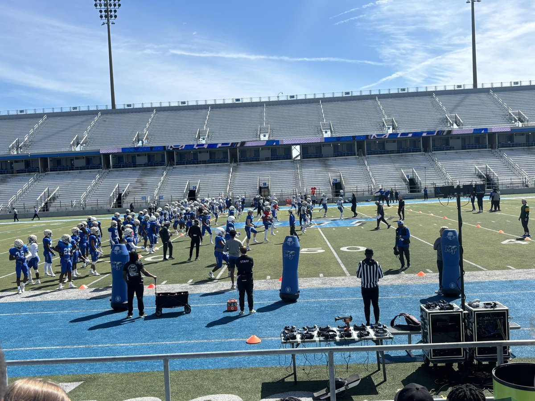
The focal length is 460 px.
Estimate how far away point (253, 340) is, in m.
8.312
